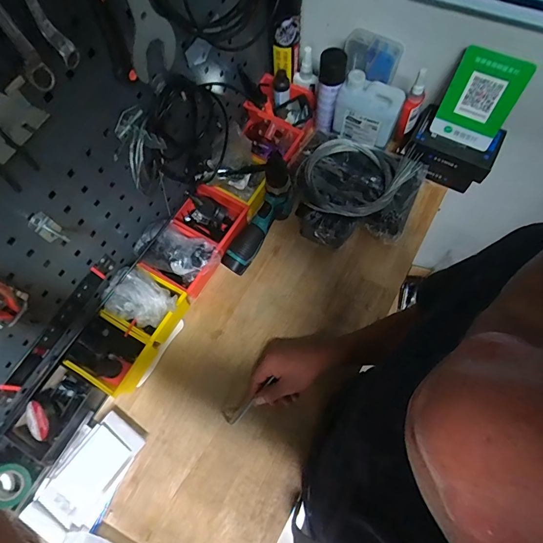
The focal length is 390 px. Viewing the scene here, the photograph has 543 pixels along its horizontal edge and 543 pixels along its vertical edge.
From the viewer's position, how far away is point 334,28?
75.8 centimetres

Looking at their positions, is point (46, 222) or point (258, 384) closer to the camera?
point (46, 222)

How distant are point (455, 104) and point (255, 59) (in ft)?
1.358

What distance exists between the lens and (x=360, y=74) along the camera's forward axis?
682 millimetres

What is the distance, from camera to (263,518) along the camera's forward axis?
61.6cm

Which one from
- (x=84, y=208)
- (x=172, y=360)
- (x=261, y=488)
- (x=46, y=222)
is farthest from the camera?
(x=172, y=360)

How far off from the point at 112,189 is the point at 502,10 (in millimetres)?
631

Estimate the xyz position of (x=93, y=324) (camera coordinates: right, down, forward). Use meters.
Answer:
(-0.313, 0.093, 0.679)

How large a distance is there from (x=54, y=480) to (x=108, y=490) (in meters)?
0.086

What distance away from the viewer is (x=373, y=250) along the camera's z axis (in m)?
0.756

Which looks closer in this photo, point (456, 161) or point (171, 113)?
point (171, 113)

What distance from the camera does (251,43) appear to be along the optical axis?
78.2 centimetres

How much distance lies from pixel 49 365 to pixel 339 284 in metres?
0.533

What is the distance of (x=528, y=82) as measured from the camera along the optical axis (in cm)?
59.9

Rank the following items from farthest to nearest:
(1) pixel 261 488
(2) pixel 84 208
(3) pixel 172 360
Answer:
(3) pixel 172 360
(1) pixel 261 488
(2) pixel 84 208

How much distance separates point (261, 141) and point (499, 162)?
0.471 m

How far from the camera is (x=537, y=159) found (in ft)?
2.376

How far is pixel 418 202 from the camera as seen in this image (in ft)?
2.506

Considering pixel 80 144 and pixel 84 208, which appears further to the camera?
pixel 84 208

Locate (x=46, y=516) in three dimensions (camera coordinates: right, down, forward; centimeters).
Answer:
(-34.7, 37.8, 59.4)

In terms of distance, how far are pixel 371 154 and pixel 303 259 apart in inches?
9.87

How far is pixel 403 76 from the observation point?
72.2 cm

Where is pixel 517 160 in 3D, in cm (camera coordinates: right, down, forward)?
(47.1, -21.3, 73.7)
